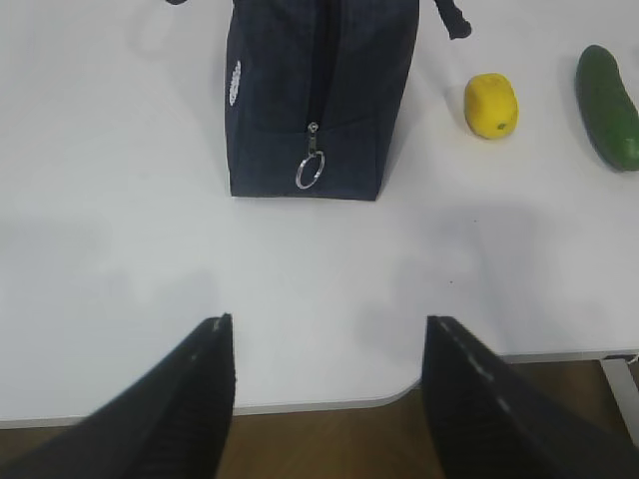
### Compute the depth of the spot at (31, 402) in camera coordinates. Use mm.
approximately 325 mm

### Point to a cucumber.
(608, 95)

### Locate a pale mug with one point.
pale mug not found

### How far are the spot at (550, 330) and the spot at (256, 134) from each other, in mm?
approximately 265 mm

